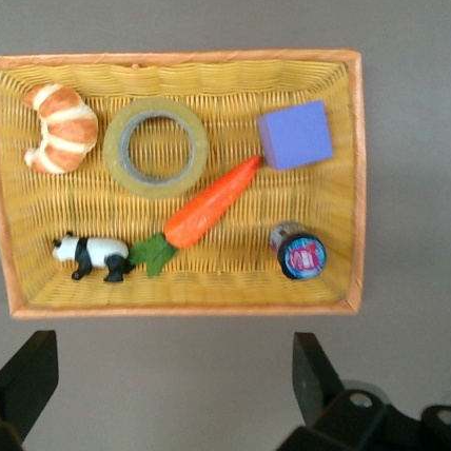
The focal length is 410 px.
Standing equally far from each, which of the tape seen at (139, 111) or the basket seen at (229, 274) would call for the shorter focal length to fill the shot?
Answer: the basket
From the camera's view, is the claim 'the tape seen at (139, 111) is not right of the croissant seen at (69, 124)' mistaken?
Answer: yes
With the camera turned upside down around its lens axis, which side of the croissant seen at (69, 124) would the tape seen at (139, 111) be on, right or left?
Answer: left
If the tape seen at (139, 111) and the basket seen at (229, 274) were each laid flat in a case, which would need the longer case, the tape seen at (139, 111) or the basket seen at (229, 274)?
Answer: the basket
